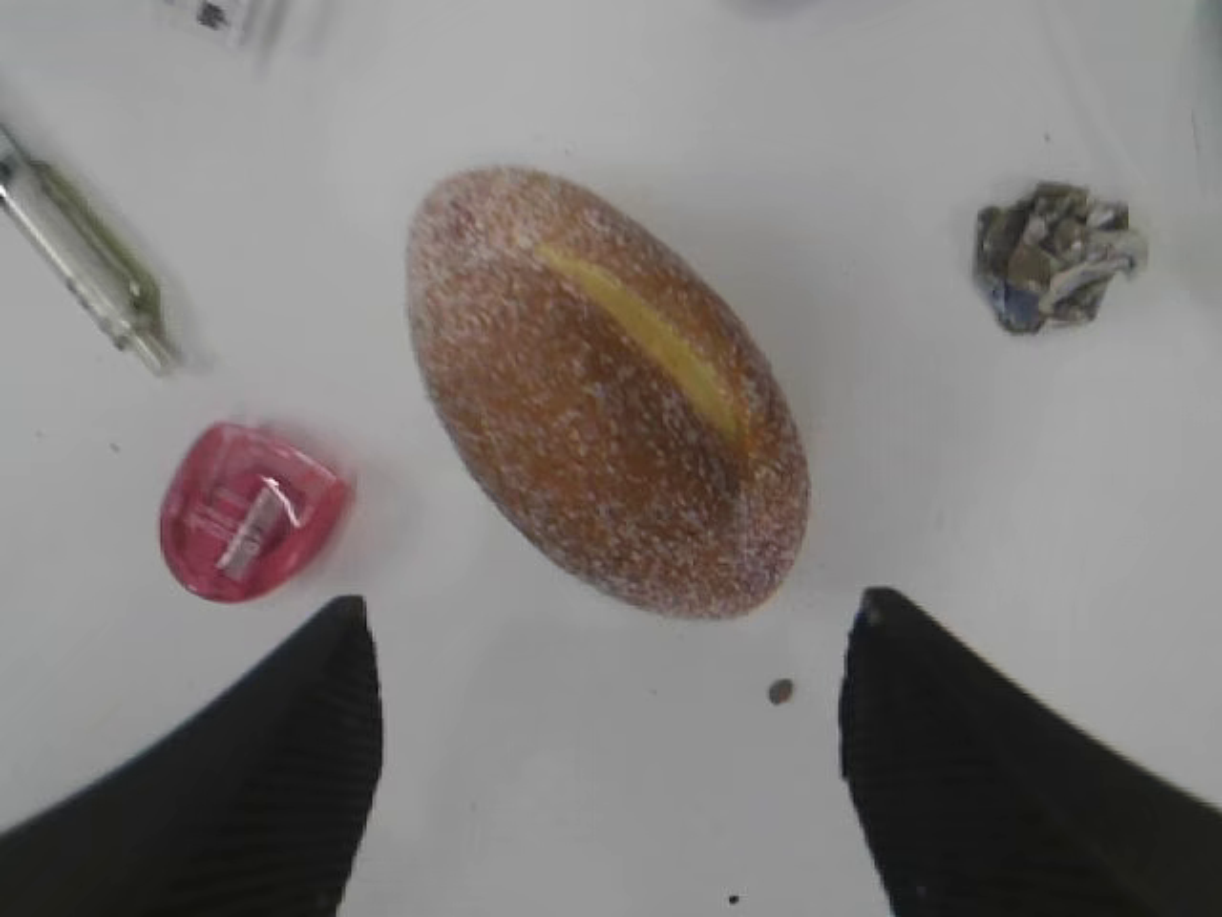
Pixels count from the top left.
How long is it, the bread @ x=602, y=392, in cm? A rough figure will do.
About 11 cm.
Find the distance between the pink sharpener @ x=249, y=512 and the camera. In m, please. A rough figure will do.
0.22 m from the camera.
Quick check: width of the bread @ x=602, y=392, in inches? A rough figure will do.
Best guess: 2 in.
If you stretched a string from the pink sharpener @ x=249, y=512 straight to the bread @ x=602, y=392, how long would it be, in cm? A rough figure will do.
Best guess: 10 cm.
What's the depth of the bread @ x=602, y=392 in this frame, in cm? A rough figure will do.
Its depth is about 17 cm.
